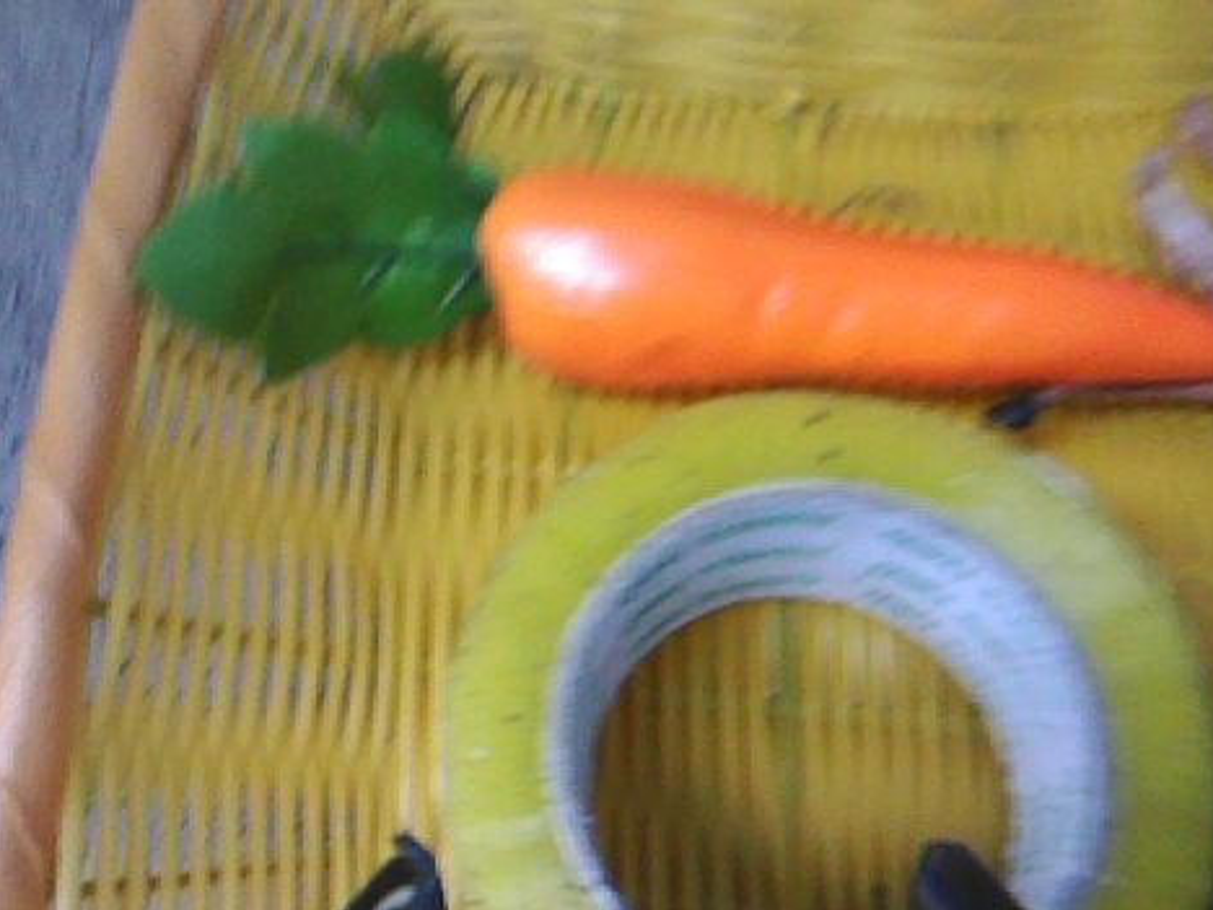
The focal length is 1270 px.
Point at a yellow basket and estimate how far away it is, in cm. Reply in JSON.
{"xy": [242, 571], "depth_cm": 21.9}
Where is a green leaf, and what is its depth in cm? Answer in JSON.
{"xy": [208, 257], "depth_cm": 21.3}
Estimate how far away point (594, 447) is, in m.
0.257
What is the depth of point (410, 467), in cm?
25.0
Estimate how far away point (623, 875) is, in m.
0.227
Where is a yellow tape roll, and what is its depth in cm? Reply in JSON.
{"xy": [882, 506], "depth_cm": 19.9}
